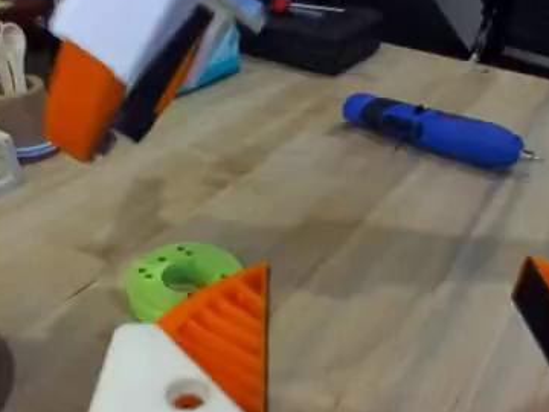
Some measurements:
Length of the blue screwdriver located at (430, 131) (longest side) in m?
Answer: 0.209 m
How much is the width of the blue screwdriver located at (430, 131) in m?
Answer: 0.045 m
What depth would a depth sensor at the camera report for the blue screwdriver located at (430, 131) in m?
Answer: 0.603 m
